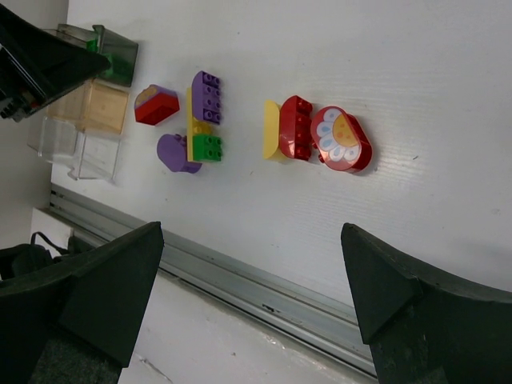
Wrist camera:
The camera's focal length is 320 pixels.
Q: Hey, can you tell whether the gripper is left or right of the green brick near x=208, y=146 in this picture? Format: JSON
A: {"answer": "right"}
Q: Within the camera frame, is the metal rail near x=265, y=289 situated up or down from the green brick near x=208, y=146? Format: JSON
A: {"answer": "down"}
Q: do the fingertips undershoot the green brick near x=208, y=146 when the gripper goes 20in forward? Format: JSON
A: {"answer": false}
